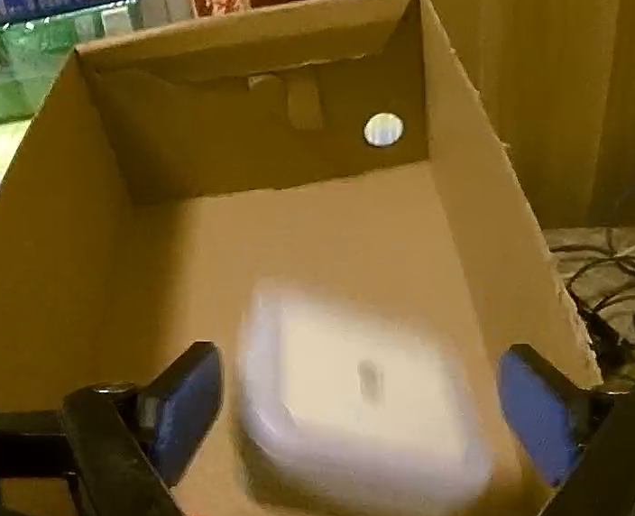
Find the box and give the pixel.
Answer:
[452,150]

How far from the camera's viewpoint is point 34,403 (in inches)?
10.87

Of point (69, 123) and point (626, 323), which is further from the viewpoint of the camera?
point (626, 323)

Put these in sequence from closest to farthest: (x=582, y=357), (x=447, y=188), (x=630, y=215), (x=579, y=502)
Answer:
(x=579, y=502) → (x=582, y=357) → (x=447, y=188) → (x=630, y=215)

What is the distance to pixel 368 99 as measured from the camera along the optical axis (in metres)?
0.406

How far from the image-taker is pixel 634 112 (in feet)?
2.633

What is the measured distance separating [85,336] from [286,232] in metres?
0.141

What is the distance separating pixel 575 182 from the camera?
0.882 meters

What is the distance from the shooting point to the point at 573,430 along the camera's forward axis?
0.096 m

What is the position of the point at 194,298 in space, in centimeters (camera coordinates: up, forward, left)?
(-2.4, 38.9, 7.1)

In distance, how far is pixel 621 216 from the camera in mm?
926

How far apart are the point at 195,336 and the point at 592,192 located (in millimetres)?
707

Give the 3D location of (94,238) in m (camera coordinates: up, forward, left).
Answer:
(0.010, 0.376, 0.129)

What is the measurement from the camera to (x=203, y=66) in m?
0.381

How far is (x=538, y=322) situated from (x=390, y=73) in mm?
219

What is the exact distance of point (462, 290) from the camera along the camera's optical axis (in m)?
0.367

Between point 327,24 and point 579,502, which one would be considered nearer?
point 579,502

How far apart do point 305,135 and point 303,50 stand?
6.1cm
